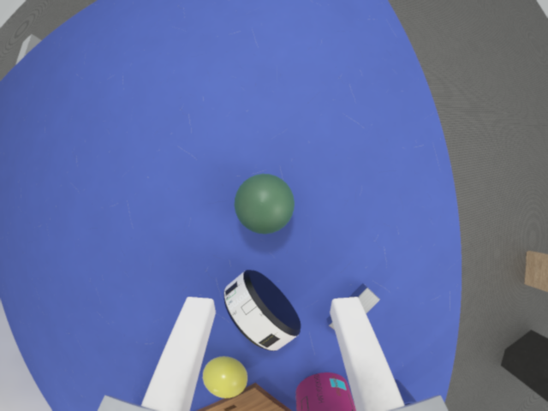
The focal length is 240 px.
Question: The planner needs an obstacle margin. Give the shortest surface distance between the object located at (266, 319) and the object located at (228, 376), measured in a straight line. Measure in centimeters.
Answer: 6.7 cm

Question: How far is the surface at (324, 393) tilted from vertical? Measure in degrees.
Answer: 0°

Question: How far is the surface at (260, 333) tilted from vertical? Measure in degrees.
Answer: 84°

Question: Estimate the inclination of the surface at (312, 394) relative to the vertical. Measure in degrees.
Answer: 0°

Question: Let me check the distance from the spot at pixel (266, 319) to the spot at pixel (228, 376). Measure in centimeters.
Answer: 11.8 cm

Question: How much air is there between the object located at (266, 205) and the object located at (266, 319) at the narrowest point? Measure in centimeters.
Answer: 3.9 cm

